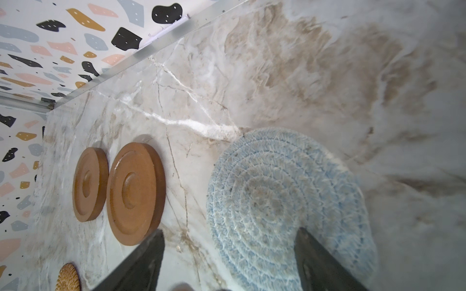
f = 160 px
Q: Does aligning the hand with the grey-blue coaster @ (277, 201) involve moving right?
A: yes
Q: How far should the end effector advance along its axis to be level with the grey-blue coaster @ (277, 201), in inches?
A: 0.6 in ahead.
